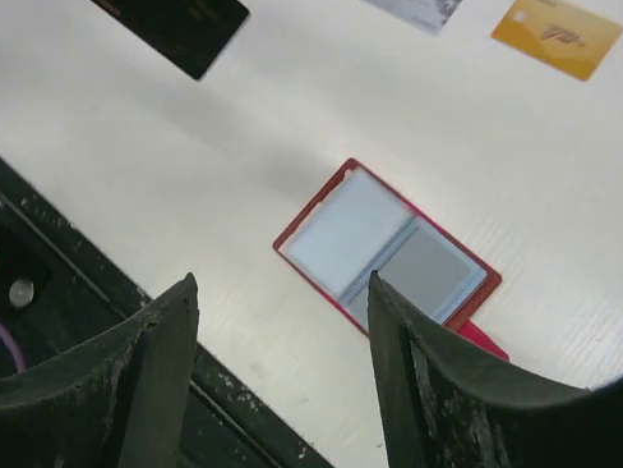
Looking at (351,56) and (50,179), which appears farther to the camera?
(50,179)

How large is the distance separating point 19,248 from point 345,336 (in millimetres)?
347

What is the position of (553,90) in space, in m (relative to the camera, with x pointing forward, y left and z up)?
(0.395, -0.191, 0.114)

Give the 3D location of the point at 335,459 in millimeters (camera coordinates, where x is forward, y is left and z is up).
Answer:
(390, -18, -175)

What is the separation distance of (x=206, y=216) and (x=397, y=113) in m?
0.193

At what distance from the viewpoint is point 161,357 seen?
109 mm

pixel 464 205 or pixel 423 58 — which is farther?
pixel 423 58

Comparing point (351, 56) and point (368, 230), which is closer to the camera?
point (368, 230)

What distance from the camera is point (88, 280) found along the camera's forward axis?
1.582 ft

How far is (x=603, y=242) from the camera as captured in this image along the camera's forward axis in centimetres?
36.6

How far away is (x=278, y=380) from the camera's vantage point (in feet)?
1.354

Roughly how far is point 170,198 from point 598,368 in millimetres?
377

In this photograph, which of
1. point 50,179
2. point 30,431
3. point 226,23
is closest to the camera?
point 30,431

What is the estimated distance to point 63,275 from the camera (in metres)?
0.491

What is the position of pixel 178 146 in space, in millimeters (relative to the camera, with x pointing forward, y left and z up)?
(480, 129, 84)

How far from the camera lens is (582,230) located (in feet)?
1.218

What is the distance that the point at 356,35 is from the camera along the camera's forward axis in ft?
1.476

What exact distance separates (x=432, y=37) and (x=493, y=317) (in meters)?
0.240

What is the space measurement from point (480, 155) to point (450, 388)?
35.9 centimetres

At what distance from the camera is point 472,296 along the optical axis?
379mm

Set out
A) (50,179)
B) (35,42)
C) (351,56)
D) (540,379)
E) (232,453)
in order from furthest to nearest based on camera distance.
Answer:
1. (35,42)
2. (50,179)
3. (351,56)
4. (232,453)
5. (540,379)

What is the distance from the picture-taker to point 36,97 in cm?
54.2

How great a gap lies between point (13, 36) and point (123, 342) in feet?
2.034
